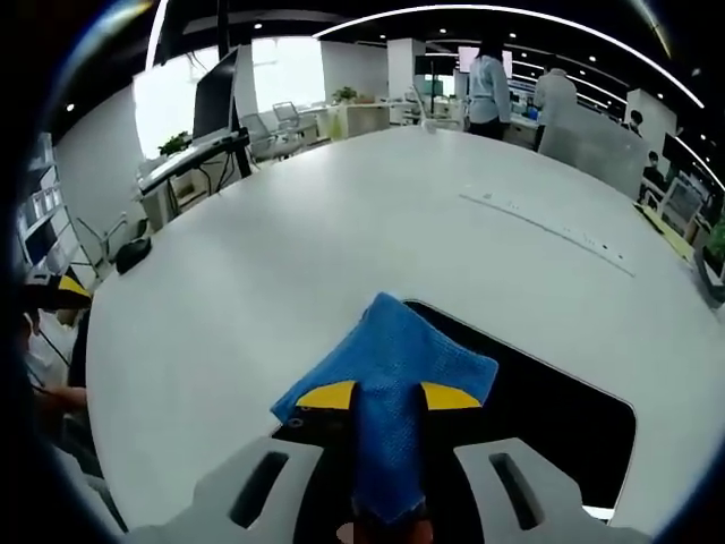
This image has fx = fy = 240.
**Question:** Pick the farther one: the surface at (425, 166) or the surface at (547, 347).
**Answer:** the surface at (425, 166)

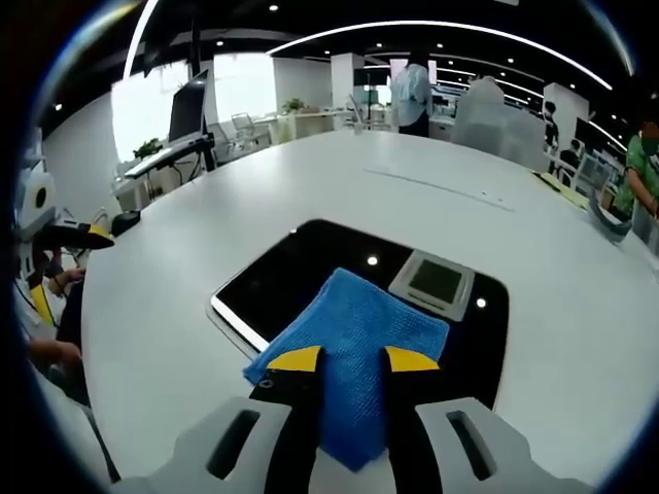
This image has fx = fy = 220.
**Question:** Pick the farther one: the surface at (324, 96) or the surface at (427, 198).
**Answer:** the surface at (324, 96)

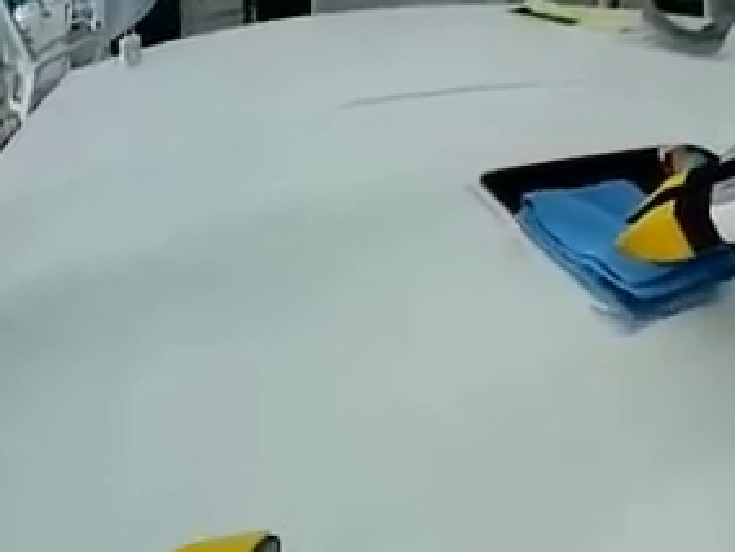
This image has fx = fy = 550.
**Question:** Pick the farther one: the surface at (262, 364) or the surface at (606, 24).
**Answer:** the surface at (606, 24)

